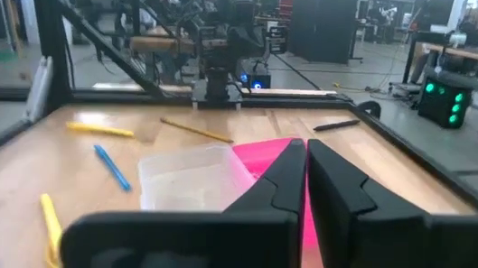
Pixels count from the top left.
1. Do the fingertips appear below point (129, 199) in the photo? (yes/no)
No.
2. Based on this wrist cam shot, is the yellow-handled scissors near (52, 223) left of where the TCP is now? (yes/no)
yes
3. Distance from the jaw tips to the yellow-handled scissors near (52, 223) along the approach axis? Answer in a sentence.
The remaining forward travel before the fingers are even with the yellow-handled scissors near (52, 223) is 15.6 cm.
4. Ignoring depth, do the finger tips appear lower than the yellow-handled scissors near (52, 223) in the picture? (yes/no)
No.
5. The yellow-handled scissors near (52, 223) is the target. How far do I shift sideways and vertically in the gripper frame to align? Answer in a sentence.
The in-plane displacement from the gripper axis to the yellow-handled scissors near (52, 223) amounts to 25.6 cm to the left and 17.8 cm down.
